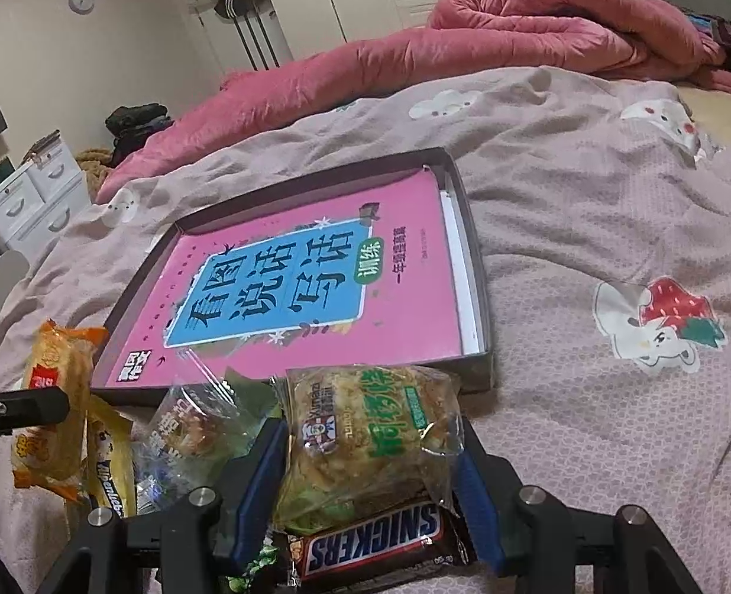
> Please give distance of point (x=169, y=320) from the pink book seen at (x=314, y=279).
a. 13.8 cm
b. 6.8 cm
a
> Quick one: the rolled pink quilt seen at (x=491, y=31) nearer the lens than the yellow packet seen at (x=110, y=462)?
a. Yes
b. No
b
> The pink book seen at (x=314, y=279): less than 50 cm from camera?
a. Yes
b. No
a
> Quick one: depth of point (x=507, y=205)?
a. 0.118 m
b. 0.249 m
b
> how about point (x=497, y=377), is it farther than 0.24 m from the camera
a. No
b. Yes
a
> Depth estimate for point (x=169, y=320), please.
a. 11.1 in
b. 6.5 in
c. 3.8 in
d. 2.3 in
a
